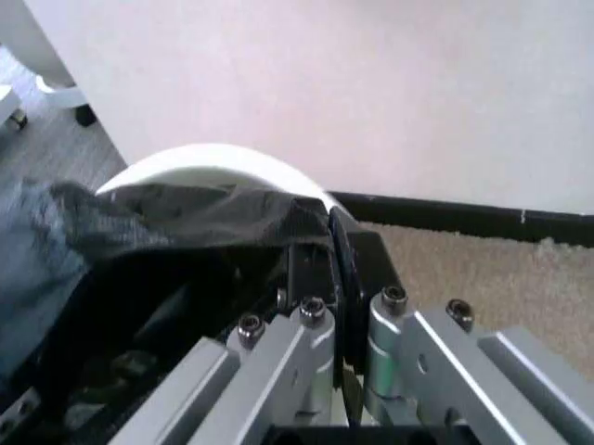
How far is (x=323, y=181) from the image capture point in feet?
1.816

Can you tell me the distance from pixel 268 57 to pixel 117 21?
244 mm

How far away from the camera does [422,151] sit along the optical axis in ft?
1.485

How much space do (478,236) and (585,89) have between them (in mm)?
221

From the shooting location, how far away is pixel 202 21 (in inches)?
16.66

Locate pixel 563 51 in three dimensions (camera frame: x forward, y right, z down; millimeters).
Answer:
(320, 292, -140)

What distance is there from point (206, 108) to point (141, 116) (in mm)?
153

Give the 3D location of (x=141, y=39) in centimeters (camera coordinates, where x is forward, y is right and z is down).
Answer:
(46.9, -23.8, -21.9)

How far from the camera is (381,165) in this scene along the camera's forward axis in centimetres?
49.2

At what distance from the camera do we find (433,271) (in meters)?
0.507

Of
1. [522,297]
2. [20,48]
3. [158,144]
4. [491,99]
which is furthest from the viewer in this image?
[20,48]

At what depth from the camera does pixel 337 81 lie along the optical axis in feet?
1.388

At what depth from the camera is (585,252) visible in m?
0.465

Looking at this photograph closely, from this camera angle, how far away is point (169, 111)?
1.808ft

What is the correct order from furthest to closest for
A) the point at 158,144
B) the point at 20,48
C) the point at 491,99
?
the point at 20,48 → the point at 158,144 → the point at 491,99

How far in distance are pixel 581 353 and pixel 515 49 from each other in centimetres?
32.1

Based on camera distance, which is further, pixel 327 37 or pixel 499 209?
pixel 499 209

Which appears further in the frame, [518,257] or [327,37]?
[518,257]

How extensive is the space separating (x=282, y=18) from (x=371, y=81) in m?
0.134

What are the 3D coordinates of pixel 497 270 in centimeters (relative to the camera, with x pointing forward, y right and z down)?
(48.3, 33.0, 5.5)

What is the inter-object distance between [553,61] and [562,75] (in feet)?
0.060

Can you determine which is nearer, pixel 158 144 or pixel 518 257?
pixel 518 257

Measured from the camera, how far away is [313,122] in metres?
0.479
